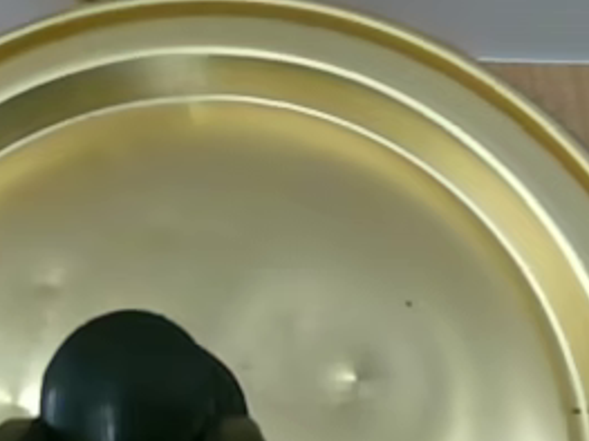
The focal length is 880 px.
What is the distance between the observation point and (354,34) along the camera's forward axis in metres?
0.162

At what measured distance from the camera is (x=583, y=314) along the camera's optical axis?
5.54 inches

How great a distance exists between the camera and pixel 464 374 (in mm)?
140

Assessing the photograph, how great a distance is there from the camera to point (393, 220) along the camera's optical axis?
0.151 meters

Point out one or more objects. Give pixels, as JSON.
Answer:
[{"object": "black knob", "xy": [144, 399]}]

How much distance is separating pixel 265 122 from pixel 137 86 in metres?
0.025

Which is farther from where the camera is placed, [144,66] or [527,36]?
[527,36]

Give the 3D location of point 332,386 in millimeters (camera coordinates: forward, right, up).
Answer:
(140, 6, -26)

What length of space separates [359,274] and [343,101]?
3.2cm

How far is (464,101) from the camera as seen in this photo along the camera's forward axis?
0.153m

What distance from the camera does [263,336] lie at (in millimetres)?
144

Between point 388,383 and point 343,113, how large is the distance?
0.049m

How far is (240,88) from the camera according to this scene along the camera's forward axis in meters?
0.160

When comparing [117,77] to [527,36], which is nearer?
[117,77]

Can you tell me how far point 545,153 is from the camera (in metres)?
0.150

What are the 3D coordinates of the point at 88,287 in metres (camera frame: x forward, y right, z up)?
(0.149, -0.036, -0.012)

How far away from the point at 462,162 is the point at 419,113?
1.1 cm
